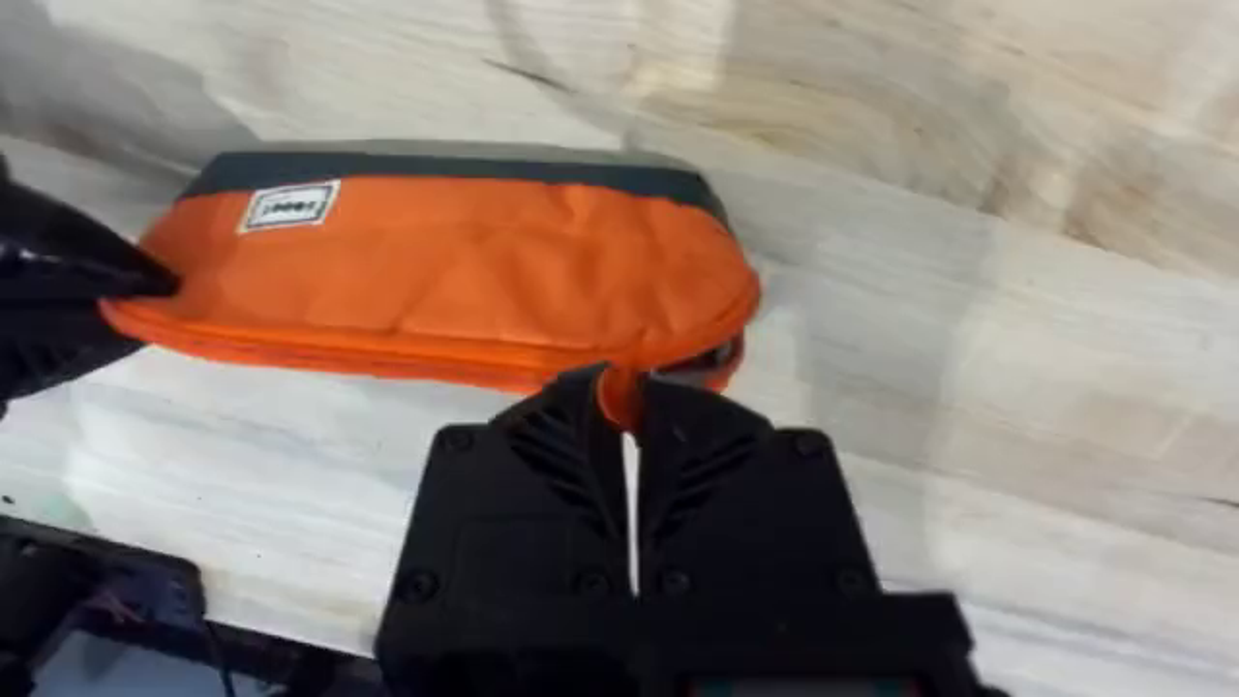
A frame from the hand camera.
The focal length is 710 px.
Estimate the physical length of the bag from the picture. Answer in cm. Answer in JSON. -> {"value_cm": 22.7}
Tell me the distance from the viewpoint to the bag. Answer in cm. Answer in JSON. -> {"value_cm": 23.5}
